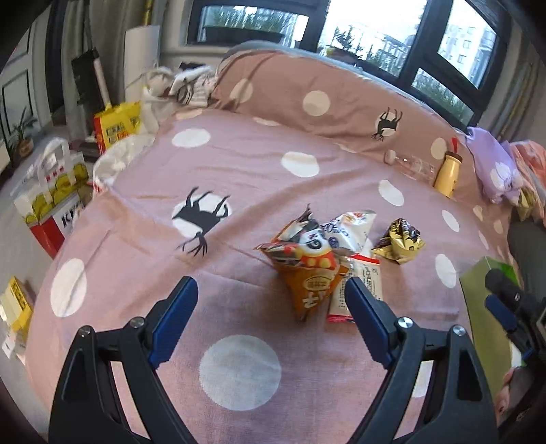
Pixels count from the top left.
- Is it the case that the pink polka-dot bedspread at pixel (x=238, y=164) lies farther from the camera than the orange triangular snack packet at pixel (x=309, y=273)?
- yes
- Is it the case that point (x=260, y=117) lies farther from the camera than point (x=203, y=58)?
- no
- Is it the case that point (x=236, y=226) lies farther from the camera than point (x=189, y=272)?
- yes
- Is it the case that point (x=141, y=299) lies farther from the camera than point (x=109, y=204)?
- no
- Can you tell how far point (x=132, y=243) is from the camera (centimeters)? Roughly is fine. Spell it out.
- eighteen centimetres
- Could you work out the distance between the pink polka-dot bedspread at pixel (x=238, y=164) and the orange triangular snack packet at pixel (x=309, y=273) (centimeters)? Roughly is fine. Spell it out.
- twenty-one centimetres
